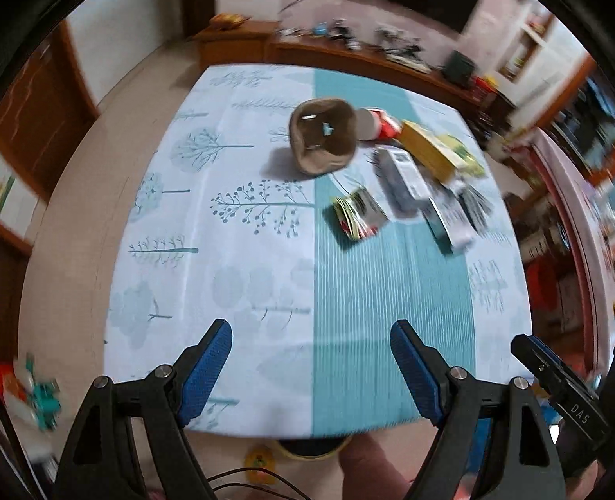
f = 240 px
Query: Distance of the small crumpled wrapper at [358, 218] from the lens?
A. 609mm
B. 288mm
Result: B. 288mm
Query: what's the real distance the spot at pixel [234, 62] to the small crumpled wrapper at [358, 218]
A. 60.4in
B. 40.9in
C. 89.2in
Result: A. 60.4in
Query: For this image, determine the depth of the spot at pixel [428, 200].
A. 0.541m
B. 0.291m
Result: B. 0.291m
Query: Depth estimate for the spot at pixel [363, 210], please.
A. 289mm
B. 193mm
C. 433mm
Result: A. 289mm
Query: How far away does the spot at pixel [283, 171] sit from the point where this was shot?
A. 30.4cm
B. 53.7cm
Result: A. 30.4cm
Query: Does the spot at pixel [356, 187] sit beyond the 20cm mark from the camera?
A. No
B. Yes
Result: B. Yes
